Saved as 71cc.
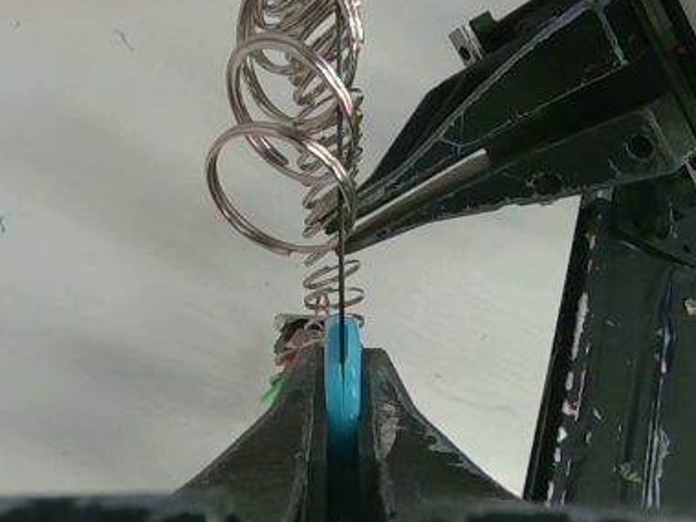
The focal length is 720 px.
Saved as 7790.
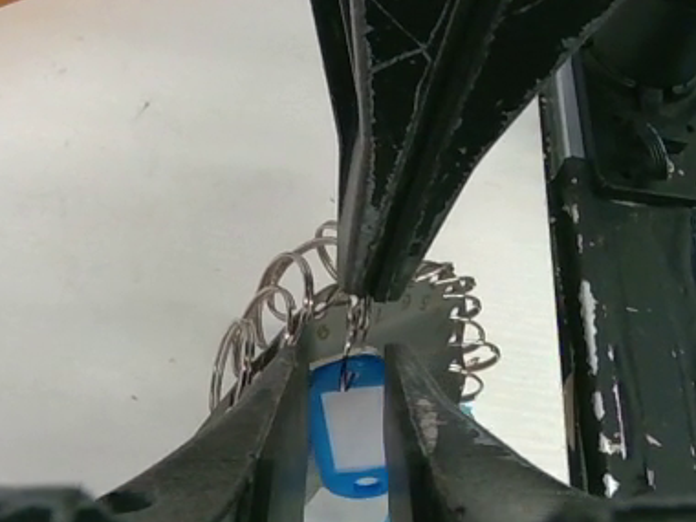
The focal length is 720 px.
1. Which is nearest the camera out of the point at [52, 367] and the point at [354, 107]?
point at [354, 107]
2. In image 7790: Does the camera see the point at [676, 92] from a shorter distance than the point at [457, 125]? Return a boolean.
False
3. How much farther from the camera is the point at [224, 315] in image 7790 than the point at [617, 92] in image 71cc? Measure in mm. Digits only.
87
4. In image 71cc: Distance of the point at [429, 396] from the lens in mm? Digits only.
391
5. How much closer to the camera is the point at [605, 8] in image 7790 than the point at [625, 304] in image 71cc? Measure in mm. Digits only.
368
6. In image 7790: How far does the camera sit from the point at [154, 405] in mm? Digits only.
275
